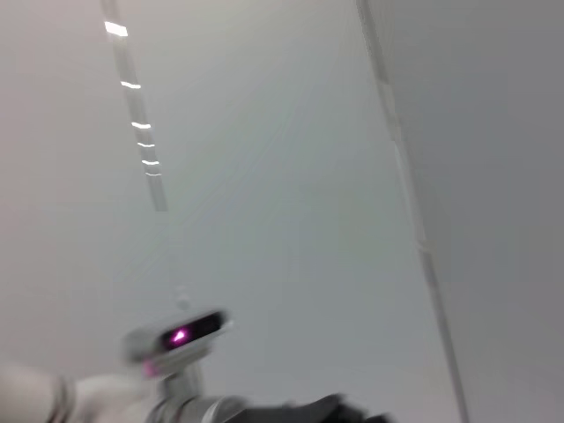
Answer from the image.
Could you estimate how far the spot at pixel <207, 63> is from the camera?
Roughly 83.9 centimeters from the viewpoint.

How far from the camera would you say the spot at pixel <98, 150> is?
Roughly 78.4 centimeters.

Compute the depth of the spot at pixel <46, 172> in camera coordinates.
Depth: 76.3 centimeters.

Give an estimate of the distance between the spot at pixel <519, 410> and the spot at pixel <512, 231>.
I'd say 26.0 centimeters.

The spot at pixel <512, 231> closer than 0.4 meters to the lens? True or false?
false

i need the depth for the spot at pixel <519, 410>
It's about 77.7 centimeters away.

